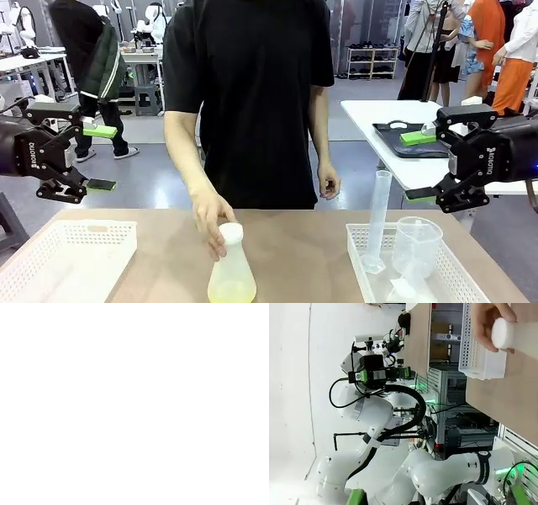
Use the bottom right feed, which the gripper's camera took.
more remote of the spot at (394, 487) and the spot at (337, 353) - the spot at (337, 353)
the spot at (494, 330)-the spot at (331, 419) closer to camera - the spot at (494, 330)
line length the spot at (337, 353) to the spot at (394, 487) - 14 feet
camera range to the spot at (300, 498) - 12 feet
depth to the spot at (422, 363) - 6 feet
